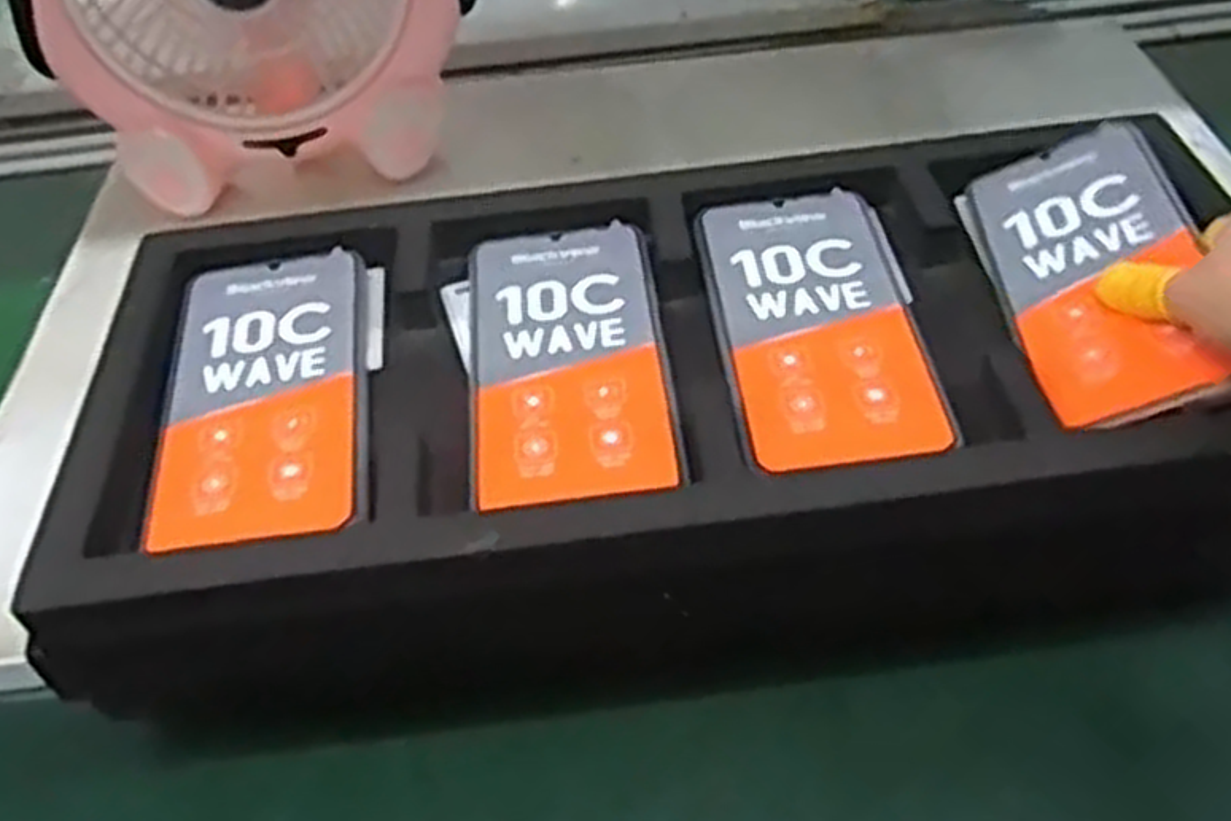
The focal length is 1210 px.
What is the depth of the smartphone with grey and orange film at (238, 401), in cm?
48.9
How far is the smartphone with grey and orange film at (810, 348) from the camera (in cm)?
49.7
